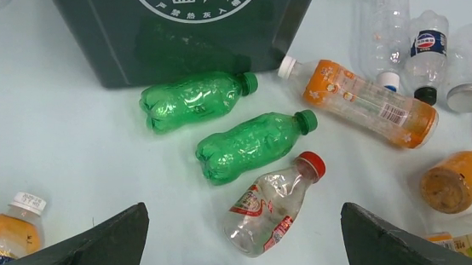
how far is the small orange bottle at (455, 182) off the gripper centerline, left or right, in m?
0.25 m right
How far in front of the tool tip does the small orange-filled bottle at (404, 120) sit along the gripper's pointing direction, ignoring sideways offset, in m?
0.24 m
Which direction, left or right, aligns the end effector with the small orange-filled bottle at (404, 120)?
right
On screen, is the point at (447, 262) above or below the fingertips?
below
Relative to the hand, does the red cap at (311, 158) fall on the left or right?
right
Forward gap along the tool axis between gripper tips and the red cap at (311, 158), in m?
0.19 m
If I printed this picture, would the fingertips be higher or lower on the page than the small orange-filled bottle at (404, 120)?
lower
